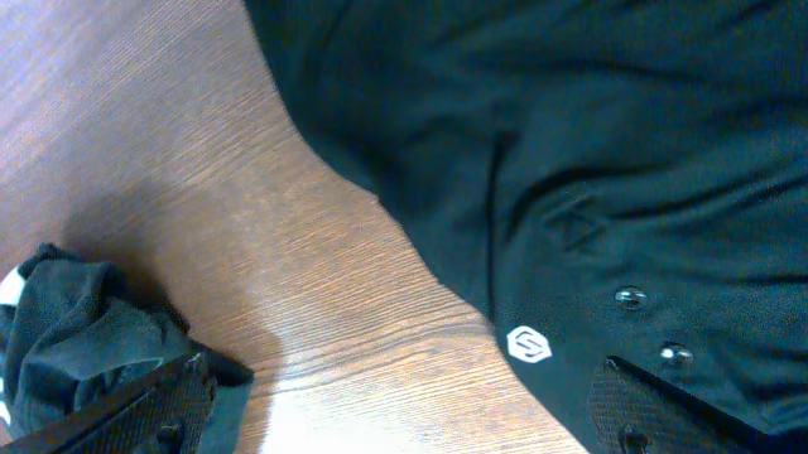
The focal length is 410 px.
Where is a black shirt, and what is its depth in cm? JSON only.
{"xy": [571, 134], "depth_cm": 20.4}
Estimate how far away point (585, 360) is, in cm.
21.6
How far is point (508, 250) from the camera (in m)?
0.214
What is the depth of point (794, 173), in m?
0.179
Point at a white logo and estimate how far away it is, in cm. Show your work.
Location: (528, 346)
Edges: (508, 344), (548, 344)
Apparent span = 548 − 508 = 40 px
Real span ≈ 2.2 cm
Distance = focal length × real span ÷ apparent span = 410 × 2.2 ÷ 40 = 22.6 cm
